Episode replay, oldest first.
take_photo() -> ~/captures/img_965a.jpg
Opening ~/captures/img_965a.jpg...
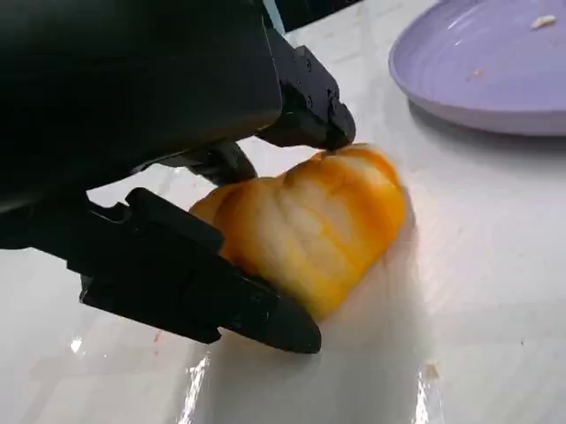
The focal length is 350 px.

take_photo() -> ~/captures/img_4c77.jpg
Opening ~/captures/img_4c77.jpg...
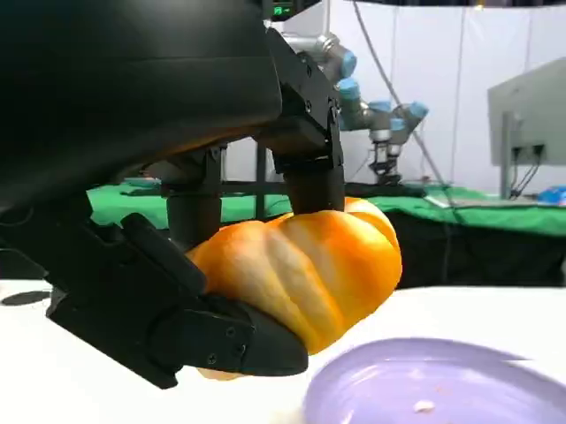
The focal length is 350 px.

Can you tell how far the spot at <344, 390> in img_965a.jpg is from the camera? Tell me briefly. Maybe 4.4 in.
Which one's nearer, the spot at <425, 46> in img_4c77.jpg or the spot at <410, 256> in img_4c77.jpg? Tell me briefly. Should be the spot at <410, 256> in img_4c77.jpg.
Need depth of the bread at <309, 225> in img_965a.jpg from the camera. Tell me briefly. Around 4.8 in.
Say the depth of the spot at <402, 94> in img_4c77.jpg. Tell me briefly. About 81.1 in from the camera.
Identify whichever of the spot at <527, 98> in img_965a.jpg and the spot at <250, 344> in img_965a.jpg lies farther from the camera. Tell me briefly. The spot at <527, 98> in img_965a.jpg sits farther back.
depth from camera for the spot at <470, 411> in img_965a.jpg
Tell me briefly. It's 3.7 in away.
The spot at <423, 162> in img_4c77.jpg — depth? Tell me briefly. Looks like 81.4 in.
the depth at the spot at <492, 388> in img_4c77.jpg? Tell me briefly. The spot at <492, 388> in img_4c77.jpg sits about 10.6 in away.
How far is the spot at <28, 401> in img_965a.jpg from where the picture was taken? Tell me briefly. I'd estimate 6.9 in.
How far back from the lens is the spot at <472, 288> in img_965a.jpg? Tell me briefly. 4.6 in from the camera.
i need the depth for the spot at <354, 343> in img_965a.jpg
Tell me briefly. 4.8 in or so.
